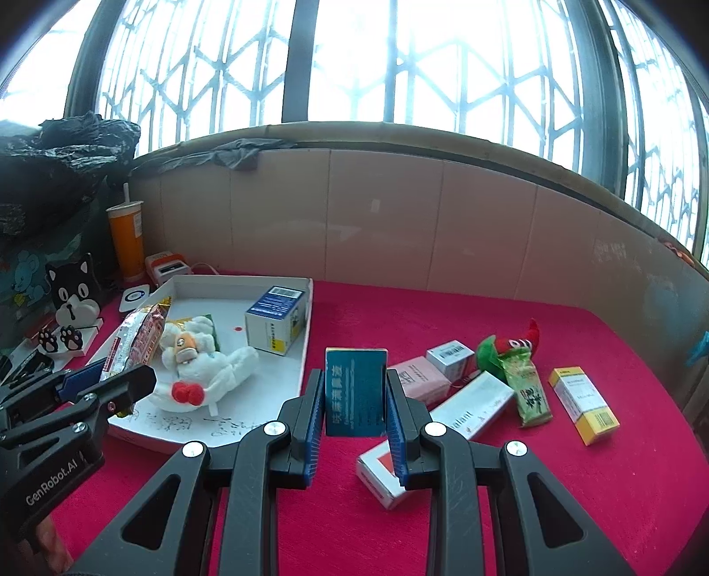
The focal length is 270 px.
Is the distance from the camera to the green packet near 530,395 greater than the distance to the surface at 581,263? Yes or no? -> no
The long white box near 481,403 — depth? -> 23 cm or so.
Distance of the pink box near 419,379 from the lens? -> That's 26 cm.
